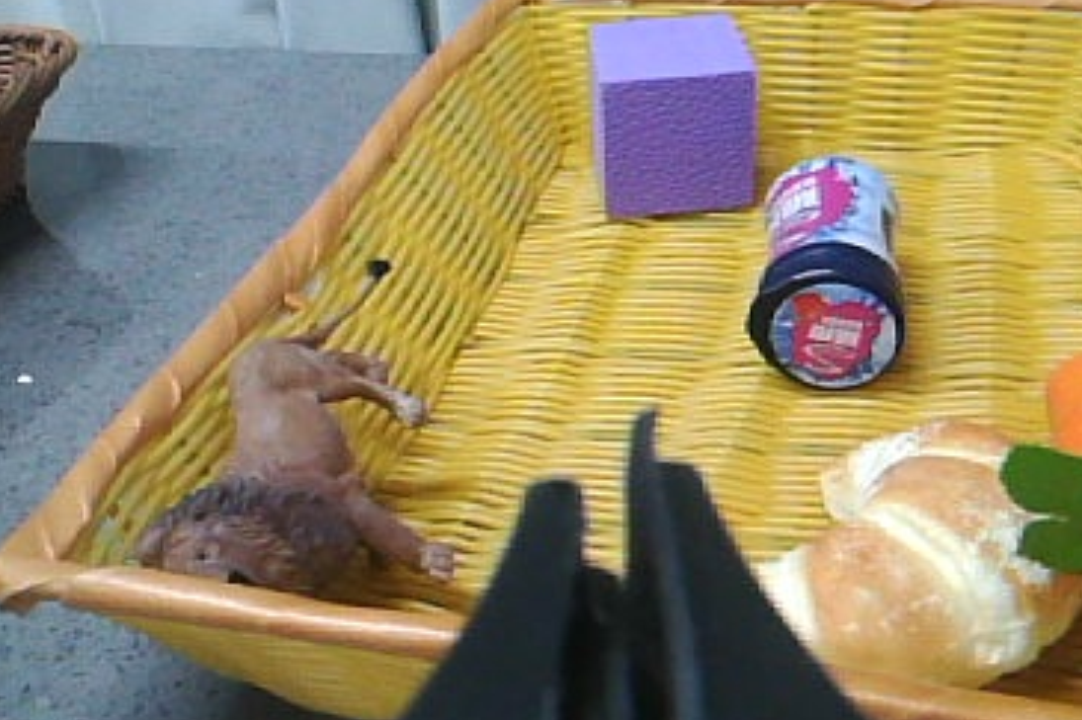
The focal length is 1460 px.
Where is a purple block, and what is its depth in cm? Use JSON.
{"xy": [674, 78], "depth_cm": 54.6}
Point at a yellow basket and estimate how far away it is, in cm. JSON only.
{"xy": [1050, 131], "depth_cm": 60.6}
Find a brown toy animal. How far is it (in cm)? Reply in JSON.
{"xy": [286, 517], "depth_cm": 35.6}
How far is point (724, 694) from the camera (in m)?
0.080
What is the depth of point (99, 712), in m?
0.376
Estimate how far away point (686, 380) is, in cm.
48.8
